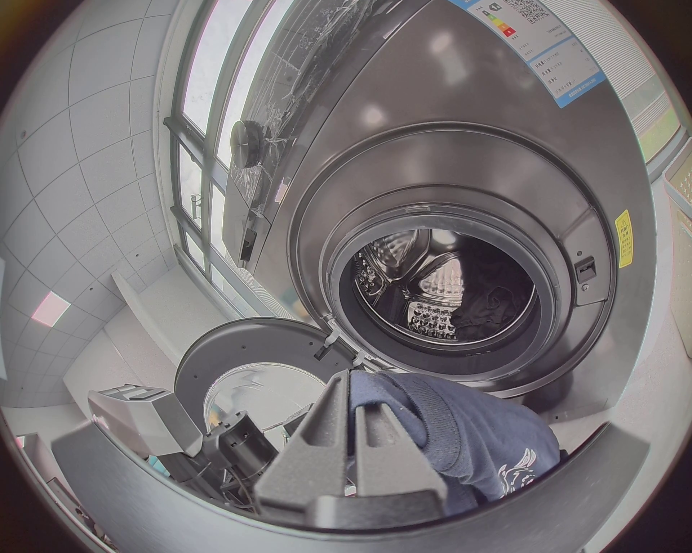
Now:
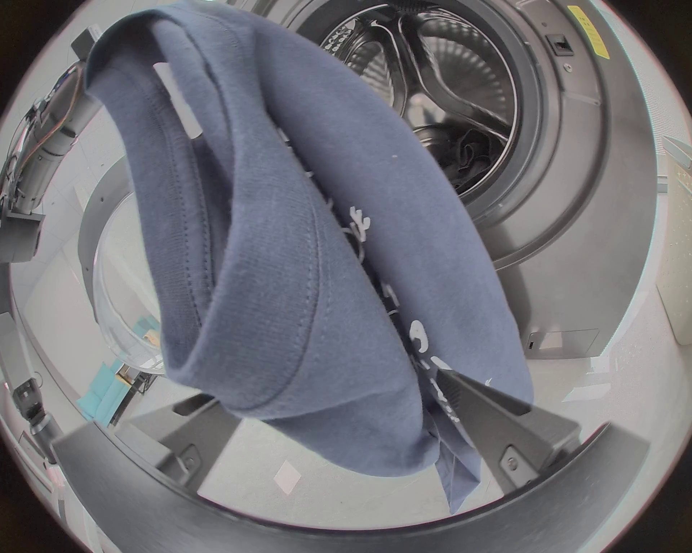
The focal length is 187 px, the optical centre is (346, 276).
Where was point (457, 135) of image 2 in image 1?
[479, 250]
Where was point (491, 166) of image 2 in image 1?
[514, 317]
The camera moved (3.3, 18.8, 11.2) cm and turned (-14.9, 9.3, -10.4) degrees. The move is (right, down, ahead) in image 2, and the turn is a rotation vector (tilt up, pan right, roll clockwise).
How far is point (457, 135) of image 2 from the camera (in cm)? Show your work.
Match in image 1: (479, 250)
Lens distortion: too large to triangulate
Estimated depth ≈ 30.6 cm
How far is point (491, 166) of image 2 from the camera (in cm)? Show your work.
Match in image 1: (514, 317)
Lens distortion: too large to triangulate
Estimated depth ≈ 18.5 cm
